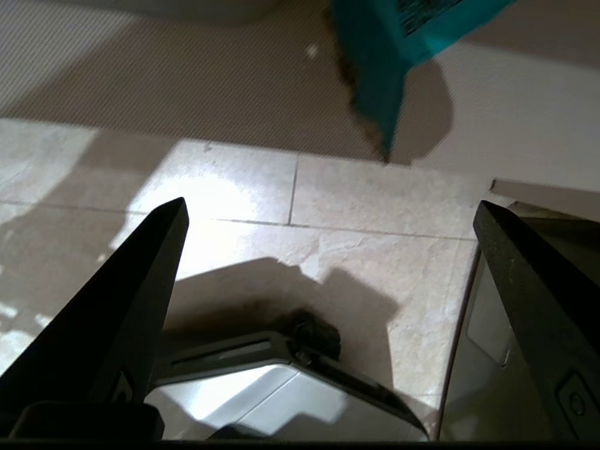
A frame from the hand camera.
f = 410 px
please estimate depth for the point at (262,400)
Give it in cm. 46.9 cm
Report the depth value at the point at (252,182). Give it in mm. 658 mm
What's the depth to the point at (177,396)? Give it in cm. 45.8 cm
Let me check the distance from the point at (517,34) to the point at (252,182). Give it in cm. 47.8 cm
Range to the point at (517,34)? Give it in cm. 22.4 cm
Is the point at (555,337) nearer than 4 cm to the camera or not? no
